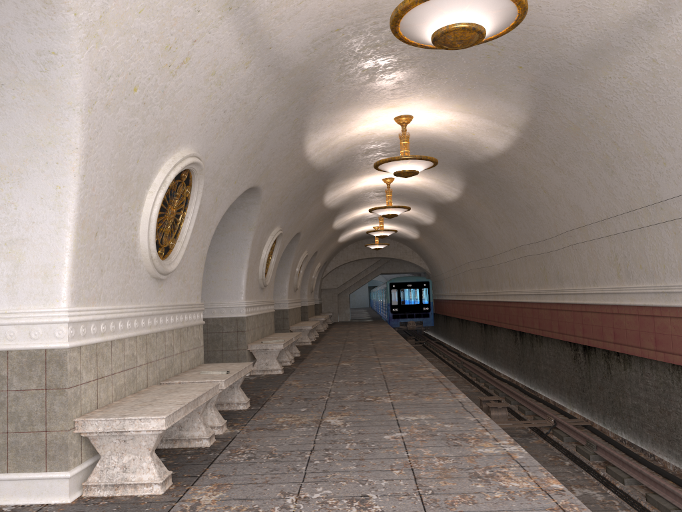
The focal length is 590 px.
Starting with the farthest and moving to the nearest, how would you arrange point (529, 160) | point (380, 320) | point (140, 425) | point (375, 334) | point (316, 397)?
point (380, 320) → point (375, 334) → point (529, 160) → point (316, 397) → point (140, 425)

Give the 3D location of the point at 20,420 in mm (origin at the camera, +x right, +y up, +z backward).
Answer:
(-2060, -1055, -3795)

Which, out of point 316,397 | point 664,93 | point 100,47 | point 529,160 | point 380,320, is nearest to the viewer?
point 100,47

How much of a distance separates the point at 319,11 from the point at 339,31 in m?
0.59

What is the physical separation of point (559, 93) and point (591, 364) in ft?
16.1

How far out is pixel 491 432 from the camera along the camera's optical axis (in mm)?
5178

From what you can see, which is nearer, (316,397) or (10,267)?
(10,267)

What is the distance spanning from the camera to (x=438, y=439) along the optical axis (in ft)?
16.4

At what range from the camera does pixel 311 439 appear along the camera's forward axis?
516 centimetres

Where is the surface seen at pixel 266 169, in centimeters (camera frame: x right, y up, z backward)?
(-103, 121, -823)

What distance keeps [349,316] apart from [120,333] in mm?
26218

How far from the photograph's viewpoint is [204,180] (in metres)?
6.24

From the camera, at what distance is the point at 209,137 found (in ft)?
18.8

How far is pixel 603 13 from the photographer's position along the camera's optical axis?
5239 mm

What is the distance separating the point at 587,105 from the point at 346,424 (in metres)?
4.50

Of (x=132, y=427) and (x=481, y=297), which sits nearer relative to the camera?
(x=132, y=427)

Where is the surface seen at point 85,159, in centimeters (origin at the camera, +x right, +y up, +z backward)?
(-164, 62, -380)

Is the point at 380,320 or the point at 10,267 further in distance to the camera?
the point at 380,320

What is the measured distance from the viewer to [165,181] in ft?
16.6

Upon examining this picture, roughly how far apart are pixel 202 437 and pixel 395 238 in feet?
74.3

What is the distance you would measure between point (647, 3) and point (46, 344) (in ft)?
17.2

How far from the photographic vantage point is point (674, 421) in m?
7.22

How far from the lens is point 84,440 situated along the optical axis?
3992mm
